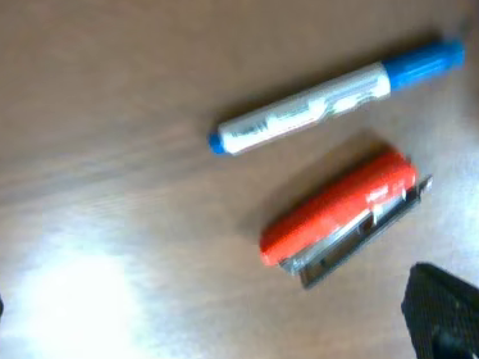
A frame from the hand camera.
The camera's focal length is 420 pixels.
lateral gap from the jaws to the blue-and-white marker: Right by 3.3 in.
TCP correction for the blue cap near <427, 64>: Right by 4.5 in, up by 0.5 in.
forward gripper travel left to the blue-and-white marker: 5.5 in.
fingertips to the blue cap near <427, 64> along approach axis: 5.5 in.
